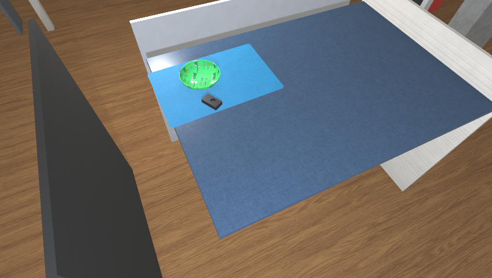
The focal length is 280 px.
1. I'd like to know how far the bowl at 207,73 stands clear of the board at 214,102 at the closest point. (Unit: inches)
about 0.8 inches
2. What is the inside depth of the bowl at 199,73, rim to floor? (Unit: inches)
about 1.7 inches
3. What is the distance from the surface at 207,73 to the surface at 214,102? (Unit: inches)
about 7.6 inches
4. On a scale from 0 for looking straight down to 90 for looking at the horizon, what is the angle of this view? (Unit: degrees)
about 35 deg
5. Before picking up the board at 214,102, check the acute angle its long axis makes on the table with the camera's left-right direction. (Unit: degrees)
about 36 deg
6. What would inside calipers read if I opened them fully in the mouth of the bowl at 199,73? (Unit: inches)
about 6.8 inches
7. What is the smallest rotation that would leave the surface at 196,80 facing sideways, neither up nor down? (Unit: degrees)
about 90 deg
